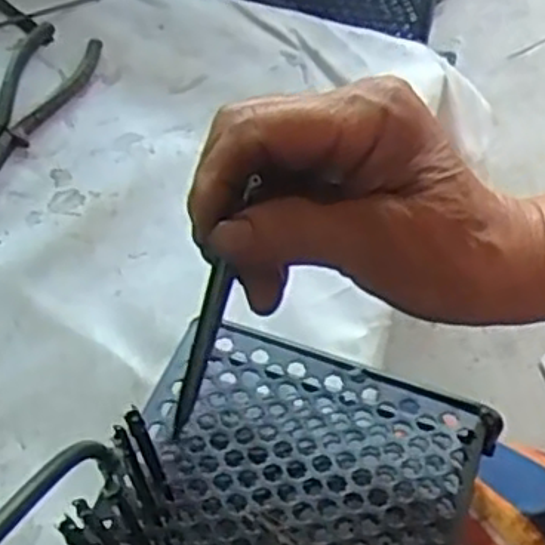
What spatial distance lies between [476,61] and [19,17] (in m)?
0.912

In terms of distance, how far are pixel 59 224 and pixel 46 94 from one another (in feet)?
0.379

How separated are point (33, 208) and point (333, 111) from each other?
0.308 meters

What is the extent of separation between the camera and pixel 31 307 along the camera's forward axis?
50.0 cm

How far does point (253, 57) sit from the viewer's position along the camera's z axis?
0.603 metres

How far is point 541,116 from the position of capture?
4.375 ft

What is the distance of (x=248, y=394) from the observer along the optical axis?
389mm

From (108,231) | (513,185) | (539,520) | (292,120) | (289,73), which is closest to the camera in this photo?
(292,120)

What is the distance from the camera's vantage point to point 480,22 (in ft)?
4.680

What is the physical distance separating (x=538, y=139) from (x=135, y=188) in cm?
90.1

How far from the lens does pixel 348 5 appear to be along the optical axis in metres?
0.802

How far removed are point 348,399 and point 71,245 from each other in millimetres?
214

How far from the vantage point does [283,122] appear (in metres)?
0.280

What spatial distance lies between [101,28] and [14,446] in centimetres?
30.9

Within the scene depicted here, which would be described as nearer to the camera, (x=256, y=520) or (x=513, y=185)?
(x=256, y=520)

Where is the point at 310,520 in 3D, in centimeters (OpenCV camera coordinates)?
(1.5, 10.1, 35.3)

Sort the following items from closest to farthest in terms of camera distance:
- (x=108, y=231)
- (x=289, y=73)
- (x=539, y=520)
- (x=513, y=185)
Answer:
(x=539, y=520)
(x=108, y=231)
(x=289, y=73)
(x=513, y=185)

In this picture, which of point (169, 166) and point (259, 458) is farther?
point (169, 166)

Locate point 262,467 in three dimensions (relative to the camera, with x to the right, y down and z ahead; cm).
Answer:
(-0.4, 8.2, 36.7)

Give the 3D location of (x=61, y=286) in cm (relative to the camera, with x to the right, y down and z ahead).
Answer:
(-12.3, 0.8, 50.8)

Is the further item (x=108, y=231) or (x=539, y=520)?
(x=108, y=231)

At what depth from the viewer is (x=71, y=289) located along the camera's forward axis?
50.7 cm

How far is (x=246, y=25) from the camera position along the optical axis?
0.624 m
